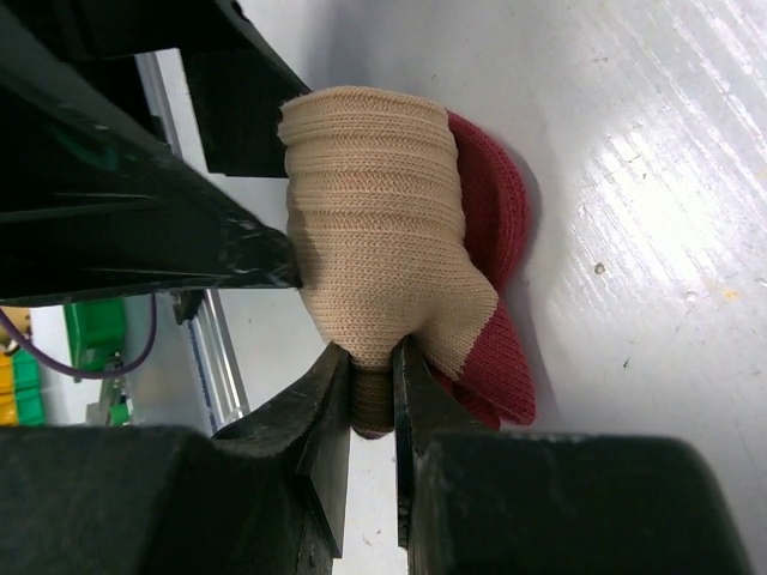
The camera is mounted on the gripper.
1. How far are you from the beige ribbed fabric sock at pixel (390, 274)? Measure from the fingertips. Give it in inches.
1.5 in
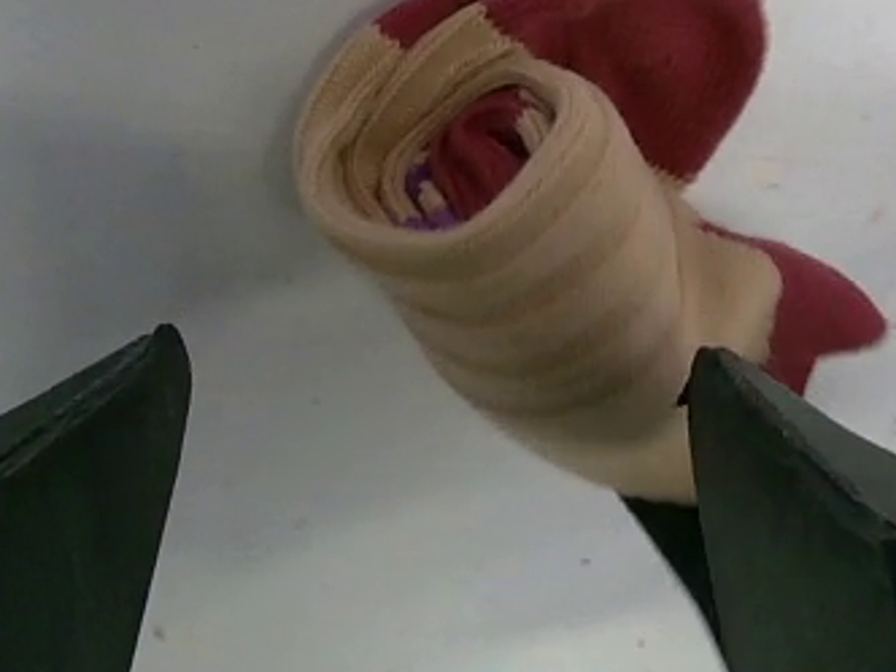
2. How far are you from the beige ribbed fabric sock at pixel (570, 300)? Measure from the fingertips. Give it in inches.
0.9 in
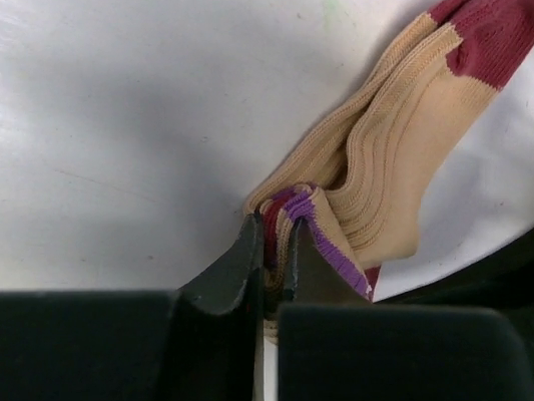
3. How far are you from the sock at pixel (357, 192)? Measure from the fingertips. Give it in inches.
1.6 in
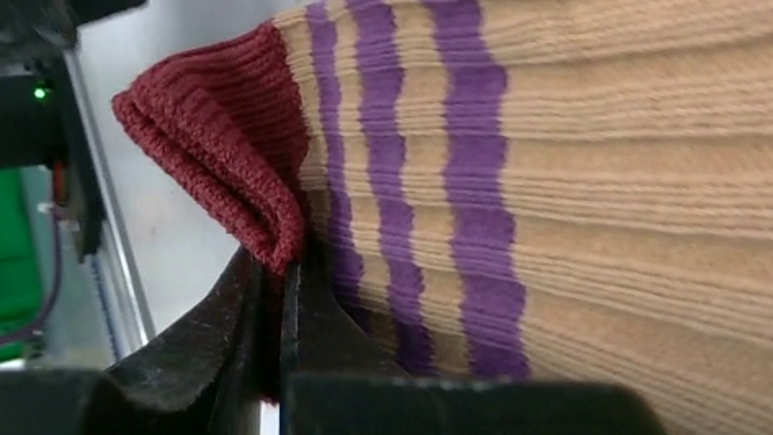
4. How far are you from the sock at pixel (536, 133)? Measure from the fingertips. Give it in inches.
3.1 in
